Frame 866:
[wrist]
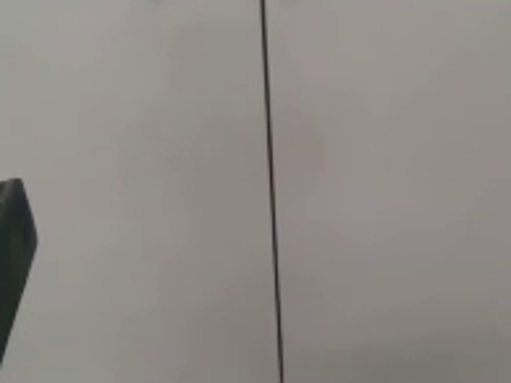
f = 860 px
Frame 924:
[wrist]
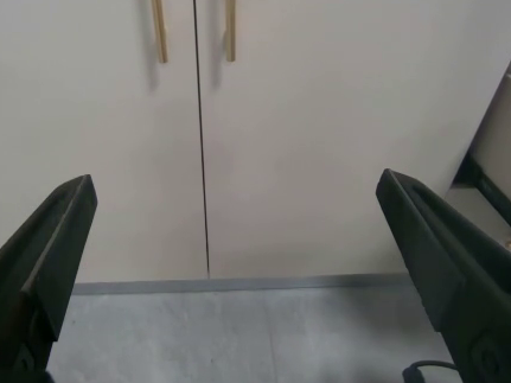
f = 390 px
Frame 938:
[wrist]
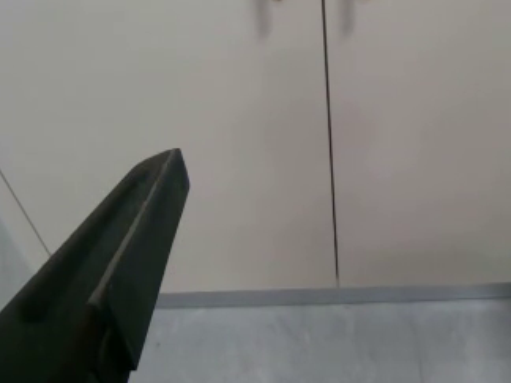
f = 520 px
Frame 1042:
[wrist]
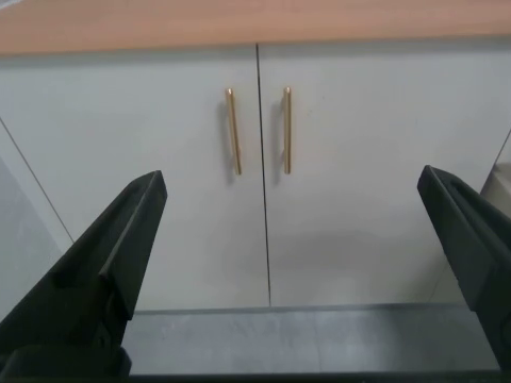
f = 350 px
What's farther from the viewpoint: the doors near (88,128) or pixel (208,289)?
Pixel (208,289)
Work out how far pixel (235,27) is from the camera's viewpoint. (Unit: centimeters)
About 46cm
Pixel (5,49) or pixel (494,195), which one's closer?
Pixel (5,49)
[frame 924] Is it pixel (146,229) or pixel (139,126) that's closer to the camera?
Pixel (139,126)
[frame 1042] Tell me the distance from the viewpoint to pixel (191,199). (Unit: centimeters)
About 64cm
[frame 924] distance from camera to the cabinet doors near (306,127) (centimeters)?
About 56cm
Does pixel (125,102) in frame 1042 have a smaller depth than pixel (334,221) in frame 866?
Yes
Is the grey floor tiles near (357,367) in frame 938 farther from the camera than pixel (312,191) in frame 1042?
Yes
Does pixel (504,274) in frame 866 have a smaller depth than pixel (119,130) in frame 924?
No
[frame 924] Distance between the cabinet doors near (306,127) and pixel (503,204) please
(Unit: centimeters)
About 29cm
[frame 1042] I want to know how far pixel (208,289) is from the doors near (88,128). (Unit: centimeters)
About 46cm
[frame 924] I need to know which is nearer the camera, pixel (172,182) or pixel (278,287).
Pixel (172,182)
